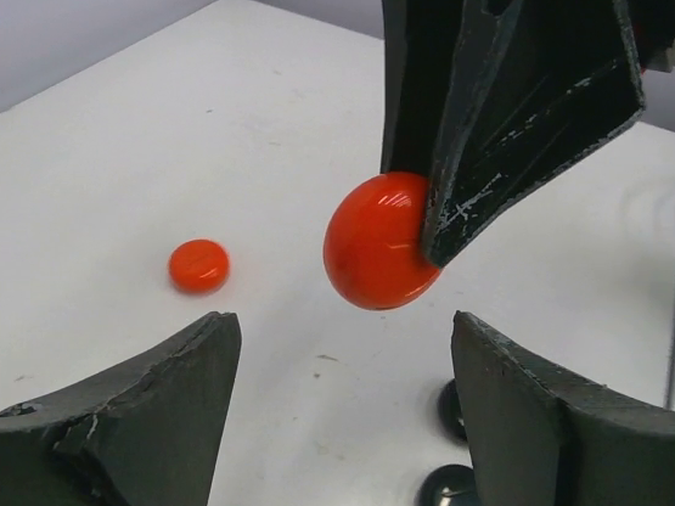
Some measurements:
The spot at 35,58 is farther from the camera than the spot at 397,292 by 403 millimetres.
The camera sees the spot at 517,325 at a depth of 383 millimetres.
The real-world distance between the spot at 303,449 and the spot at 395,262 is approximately 205 millimetres.
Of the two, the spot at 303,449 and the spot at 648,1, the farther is the spot at 303,449.
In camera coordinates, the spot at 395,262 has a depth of 153 millimetres.
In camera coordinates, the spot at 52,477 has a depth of 58 millimetres.
